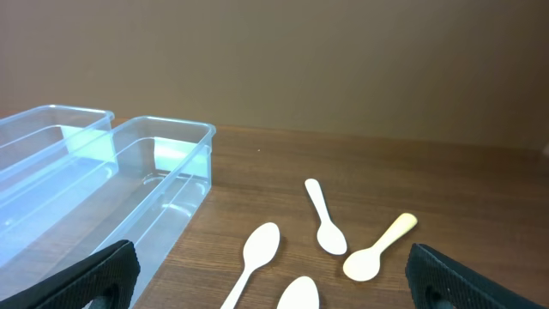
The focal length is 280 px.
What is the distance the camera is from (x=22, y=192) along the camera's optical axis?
0.979 ft

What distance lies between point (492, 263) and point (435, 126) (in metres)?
0.344

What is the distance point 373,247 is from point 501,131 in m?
0.483

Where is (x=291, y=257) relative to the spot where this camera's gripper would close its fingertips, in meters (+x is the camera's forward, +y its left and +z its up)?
(0.228, -0.023, -0.086)

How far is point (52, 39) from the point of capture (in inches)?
22.65

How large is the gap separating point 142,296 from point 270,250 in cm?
13.8

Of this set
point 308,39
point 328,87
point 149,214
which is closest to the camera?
point 149,214

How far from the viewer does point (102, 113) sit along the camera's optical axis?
0.412 metres

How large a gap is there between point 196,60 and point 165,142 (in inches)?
9.01

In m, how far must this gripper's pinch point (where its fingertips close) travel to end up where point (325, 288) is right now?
0.229

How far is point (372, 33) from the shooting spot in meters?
0.517

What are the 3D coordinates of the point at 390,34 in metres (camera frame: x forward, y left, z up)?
(0.515, -0.221, 0.221)

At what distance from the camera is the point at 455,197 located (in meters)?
0.443

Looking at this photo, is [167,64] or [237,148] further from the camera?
[167,64]

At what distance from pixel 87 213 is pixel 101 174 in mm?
61

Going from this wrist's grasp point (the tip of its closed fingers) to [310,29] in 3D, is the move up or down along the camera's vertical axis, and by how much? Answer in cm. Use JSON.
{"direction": "up", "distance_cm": 26.8}

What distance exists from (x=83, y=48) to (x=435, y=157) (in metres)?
0.760

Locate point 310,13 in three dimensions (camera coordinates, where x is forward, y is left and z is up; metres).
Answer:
(0.507, -0.070, 0.257)

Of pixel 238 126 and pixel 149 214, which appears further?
pixel 238 126

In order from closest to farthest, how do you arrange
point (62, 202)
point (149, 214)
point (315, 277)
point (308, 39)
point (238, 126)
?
point (149, 214), point (315, 277), point (62, 202), point (308, 39), point (238, 126)

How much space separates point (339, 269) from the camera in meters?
0.311

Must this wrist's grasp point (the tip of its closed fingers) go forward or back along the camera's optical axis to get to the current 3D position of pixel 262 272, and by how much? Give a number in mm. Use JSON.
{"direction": "forward", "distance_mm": 209}

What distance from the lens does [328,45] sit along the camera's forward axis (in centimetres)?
53.4

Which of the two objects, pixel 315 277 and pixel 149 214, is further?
pixel 315 277

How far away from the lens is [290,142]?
0.583m

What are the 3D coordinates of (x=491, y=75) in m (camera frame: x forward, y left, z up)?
(0.538, -0.428, 0.153)

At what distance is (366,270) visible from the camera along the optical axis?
0.999 ft
